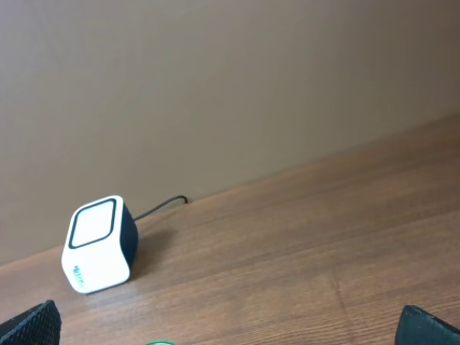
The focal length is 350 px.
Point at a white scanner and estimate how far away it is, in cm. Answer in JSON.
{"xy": [97, 259], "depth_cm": 46.7}
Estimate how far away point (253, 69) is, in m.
0.551
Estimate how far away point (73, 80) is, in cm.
55.3
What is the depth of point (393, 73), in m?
0.558
